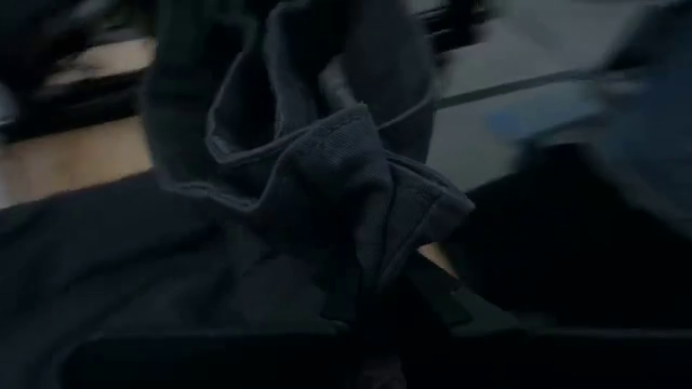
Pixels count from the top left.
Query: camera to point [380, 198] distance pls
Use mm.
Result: 91 mm
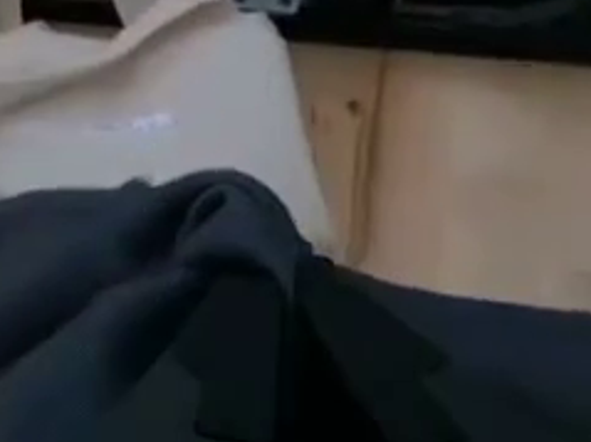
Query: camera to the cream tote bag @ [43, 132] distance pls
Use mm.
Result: 443 mm
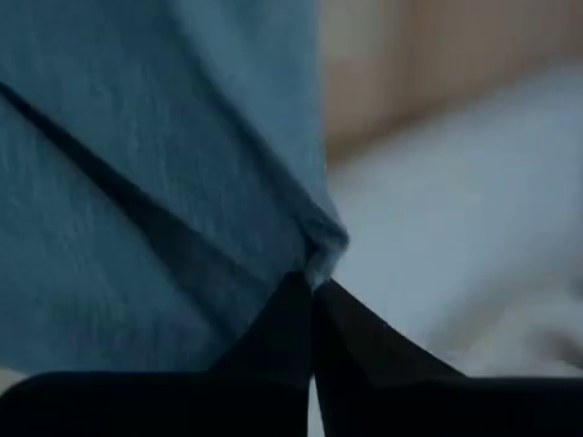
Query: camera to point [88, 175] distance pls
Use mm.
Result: 127 mm
